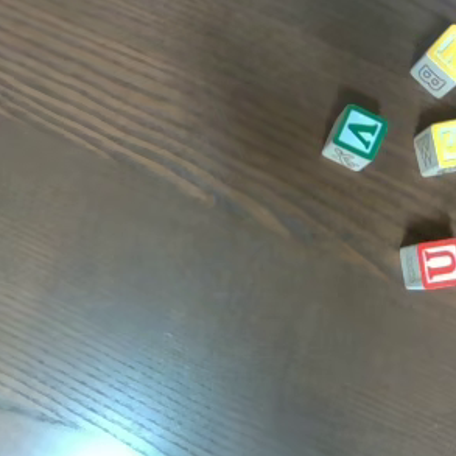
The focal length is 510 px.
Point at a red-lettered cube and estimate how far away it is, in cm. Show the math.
Location: (433, 262)
Edges: (430, 243), (437, 288)
Span in pixels = √((437 − 430)² + (288 − 243)²) = 46 px
Real span ≈ 3.0 cm
Depth = focal length × real span / span in pixels = 510 × 3.0 / 46 = 33.3 cm
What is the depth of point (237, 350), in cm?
35.5
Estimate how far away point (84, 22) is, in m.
0.36
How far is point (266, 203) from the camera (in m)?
0.36
